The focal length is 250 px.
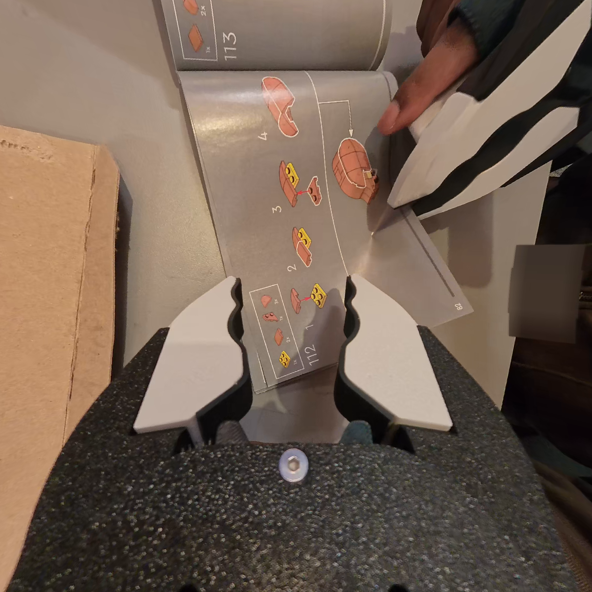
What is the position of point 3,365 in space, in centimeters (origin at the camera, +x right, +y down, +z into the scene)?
(-13.4, 3.2, 11.4)

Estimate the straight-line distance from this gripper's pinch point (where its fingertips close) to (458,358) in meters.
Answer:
0.154

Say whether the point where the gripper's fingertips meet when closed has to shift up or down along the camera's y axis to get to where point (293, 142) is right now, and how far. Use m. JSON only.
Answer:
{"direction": "up", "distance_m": 0.081}

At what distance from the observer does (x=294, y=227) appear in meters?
0.156

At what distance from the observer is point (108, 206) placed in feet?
0.377

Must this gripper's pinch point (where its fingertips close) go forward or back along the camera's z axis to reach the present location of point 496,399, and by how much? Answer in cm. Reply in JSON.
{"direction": "forward", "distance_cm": 6.6}

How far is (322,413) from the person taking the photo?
0.535ft

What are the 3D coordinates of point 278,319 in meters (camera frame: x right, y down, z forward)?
(-0.011, 0.015, 0.154)

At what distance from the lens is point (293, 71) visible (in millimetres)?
146

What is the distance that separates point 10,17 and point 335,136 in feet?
0.554

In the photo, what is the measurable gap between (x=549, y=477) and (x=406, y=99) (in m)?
0.319

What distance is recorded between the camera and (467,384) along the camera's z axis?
0.070 metres

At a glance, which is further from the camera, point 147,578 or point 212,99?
point 212,99

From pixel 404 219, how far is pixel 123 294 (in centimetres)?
17.9

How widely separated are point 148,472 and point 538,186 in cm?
34.2

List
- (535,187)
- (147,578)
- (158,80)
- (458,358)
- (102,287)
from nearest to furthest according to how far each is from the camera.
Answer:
1. (147,578)
2. (102,287)
3. (158,80)
4. (458,358)
5. (535,187)

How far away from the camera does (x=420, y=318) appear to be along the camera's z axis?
0.533 ft

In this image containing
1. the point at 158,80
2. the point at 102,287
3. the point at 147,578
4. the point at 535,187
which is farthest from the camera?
the point at 535,187

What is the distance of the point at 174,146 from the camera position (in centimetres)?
13.9

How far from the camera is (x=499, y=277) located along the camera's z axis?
21.4 centimetres

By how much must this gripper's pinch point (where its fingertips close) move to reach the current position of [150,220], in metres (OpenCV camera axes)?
(-0.079, -0.032, -0.009)

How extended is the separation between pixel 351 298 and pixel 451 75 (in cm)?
11.5

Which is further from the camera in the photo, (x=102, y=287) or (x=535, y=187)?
(x=535, y=187)

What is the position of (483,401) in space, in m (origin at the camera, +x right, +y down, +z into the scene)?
(0.050, 0.028, 0.066)

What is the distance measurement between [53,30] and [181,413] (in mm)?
196

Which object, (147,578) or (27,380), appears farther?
(27,380)

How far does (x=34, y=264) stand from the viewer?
118 mm
